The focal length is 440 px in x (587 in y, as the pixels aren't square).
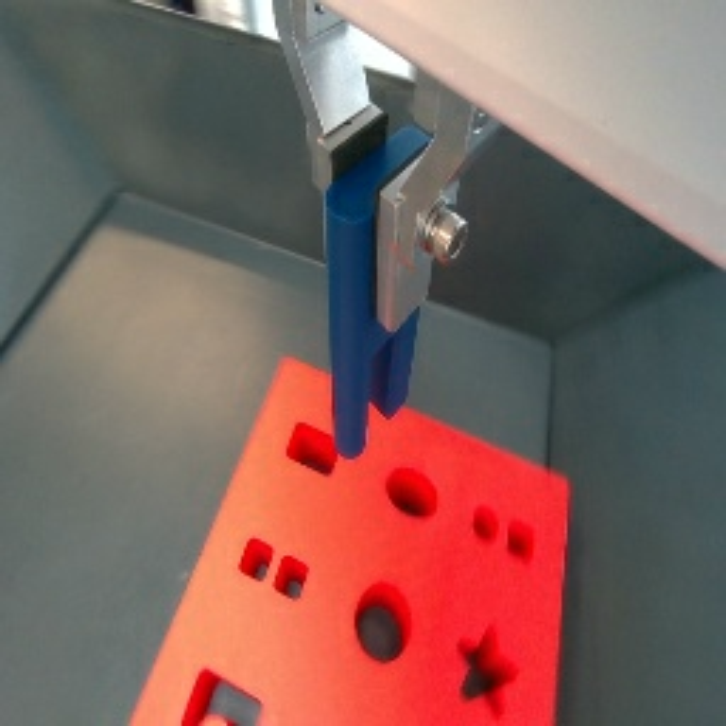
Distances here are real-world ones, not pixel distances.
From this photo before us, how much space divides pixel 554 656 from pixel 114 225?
1.646 feet

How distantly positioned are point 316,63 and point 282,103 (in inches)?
11.26

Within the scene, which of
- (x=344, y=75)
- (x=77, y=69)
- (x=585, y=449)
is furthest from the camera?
(x=77, y=69)

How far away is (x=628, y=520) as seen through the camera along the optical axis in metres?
0.313

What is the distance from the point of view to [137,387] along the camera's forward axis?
1.296ft

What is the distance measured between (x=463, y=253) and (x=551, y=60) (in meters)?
0.366

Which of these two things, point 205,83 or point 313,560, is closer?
point 313,560

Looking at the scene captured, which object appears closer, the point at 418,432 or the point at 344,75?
the point at 344,75

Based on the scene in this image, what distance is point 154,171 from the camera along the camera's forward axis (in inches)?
18.43

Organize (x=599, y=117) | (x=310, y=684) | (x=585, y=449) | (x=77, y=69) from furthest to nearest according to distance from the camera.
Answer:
1. (x=77, y=69)
2. (x=585, y=449)
3. (x=310, y=684)
4. (x=599, y=117)

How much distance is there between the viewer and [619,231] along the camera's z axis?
14.39 inches

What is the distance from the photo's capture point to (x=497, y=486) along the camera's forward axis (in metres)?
0.321

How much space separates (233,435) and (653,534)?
1.050ft

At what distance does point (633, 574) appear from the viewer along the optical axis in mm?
294

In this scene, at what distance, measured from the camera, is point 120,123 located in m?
0.444

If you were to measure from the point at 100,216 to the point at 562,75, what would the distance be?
0.527 m

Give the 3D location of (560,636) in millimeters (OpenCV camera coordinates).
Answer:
(146, 146, 311)

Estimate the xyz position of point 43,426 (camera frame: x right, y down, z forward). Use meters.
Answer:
(-0.265, 0.041, 0.374)

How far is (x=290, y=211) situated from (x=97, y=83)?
0.674 feet

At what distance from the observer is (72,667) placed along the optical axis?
0.300 m

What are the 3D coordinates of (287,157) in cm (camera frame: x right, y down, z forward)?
(-6.3, -14.4, 41.3)

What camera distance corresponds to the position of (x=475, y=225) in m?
0.402

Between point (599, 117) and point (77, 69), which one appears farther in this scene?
point (77, 69)
